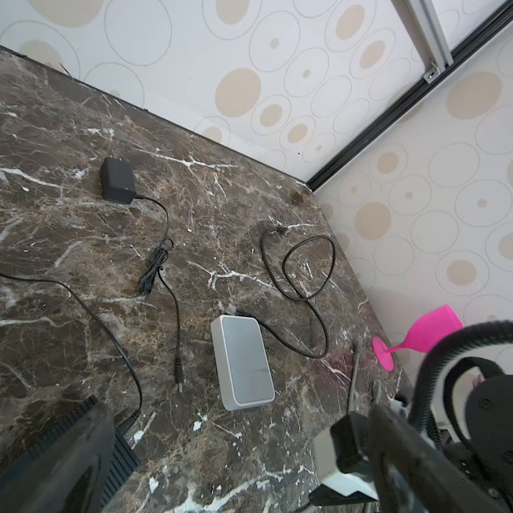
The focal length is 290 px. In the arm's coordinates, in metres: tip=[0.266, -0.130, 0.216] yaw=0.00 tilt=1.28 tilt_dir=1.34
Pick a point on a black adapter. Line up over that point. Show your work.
Black adapter: pixel (117, 172)
Spot straight below the gripper: (64, 487)
Offset right in the image: about -0.058 m (as if seen from straight overhead; perspective puts the point's pixel right of the landing spot)
Offset up in the image: about 0.302 m
Image right, in the arm's axes = (cos(yaw), sin(yaw)) = (cos(0.00), sin(0.00)) = (1.000, 0.000)
Image up, in the arm's axes = (-sin(yaw), cos(yaw)) = (0.000, 1.000)
Move = offset right * image right + offset up * image up = -0.058 * (1.000, 0.000) + 0.302 * (0.000, 1.000) = (-0.058, 0.302) m
New position = tip + move = (0.266, -0.130) + (-0.058, 0.302) = (0.208, 0.172) m
Length of the move = sqrt((-0.058)^2 + 0.302^2) = 0.308 m
Lined up already (within 0.02 m)? 0.308 >= 0.02, so no
